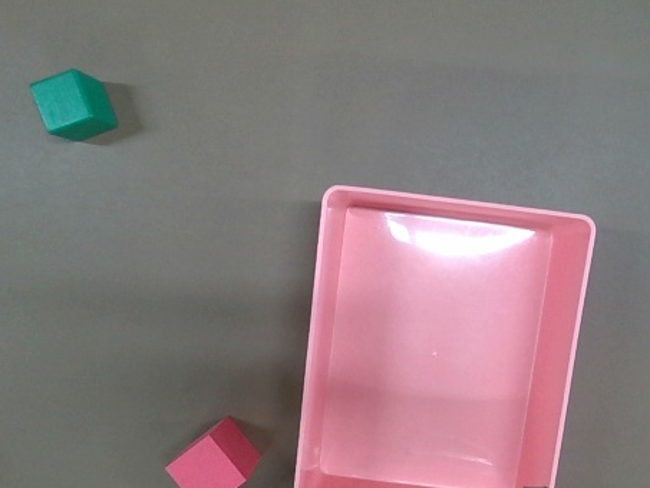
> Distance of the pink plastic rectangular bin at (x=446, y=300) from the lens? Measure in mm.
About 587 mm.
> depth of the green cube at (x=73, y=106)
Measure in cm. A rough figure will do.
About 53 cm.
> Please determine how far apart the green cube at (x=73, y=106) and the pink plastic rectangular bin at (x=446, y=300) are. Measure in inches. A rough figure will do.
About 16 in.
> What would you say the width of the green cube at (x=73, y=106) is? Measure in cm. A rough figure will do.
About 6 cm.
